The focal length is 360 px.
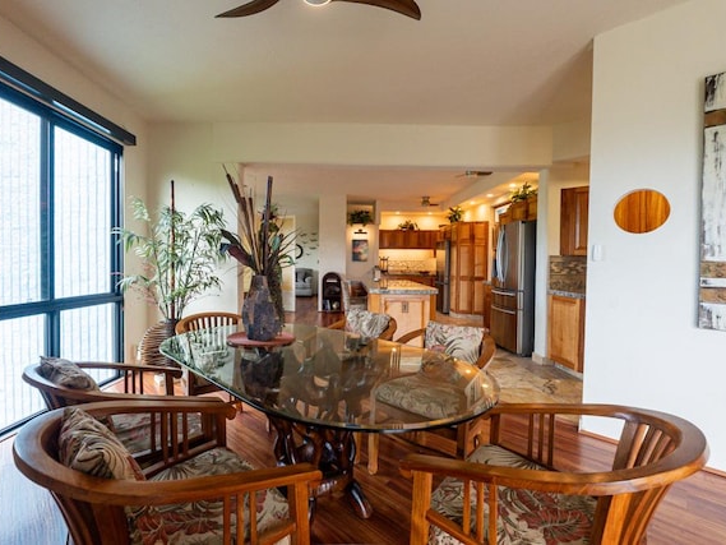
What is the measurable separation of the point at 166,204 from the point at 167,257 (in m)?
0.85

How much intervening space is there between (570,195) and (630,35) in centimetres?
193

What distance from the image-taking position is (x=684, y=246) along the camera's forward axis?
86.3 inches

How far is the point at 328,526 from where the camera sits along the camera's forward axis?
1.54 meters

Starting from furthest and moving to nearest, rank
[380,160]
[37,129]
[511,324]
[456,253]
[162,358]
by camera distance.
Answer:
[456,253] → [511,324] → [380,160] → [162,358] → [37,129]

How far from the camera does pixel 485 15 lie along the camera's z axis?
85.1 inches

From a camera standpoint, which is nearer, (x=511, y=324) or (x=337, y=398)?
(x=337, y=398)

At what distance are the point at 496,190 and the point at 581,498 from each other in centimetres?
513

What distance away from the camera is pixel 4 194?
2.30m

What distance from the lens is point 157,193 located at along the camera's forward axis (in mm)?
3826

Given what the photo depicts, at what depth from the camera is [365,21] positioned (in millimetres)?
2194

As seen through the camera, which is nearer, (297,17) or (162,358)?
(297,17)

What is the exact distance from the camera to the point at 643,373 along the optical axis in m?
2.34

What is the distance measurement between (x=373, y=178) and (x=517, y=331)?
3075 millimetres

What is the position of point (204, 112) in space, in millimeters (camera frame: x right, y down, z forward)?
(-1573, -1579, 3541)

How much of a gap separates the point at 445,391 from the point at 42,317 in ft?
9.64

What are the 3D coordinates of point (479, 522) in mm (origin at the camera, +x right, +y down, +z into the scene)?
(282, 611, 901)

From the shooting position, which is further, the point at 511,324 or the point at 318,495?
the point at 511,324

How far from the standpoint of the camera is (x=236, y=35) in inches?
90.9

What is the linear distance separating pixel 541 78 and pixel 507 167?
1.17 m

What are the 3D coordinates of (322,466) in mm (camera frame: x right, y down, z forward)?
(-199, 932, 1740)

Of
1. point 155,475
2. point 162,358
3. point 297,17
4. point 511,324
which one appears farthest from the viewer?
point 511,324

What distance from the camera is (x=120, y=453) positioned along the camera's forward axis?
82 centimetres
